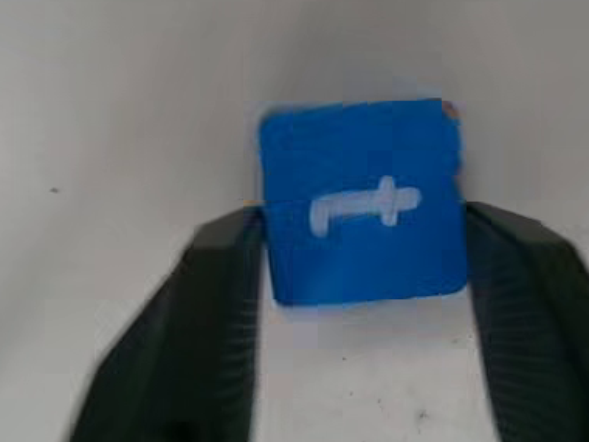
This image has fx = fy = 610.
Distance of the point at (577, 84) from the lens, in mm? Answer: 103 millimetres
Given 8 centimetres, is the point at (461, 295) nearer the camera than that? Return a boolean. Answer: false
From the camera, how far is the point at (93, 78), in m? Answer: 0.107 metres
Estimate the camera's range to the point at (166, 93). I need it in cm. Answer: 10.7 centimetres
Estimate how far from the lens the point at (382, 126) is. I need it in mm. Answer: 93 millimetres
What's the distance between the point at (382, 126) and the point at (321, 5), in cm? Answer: 2.7 centimetres
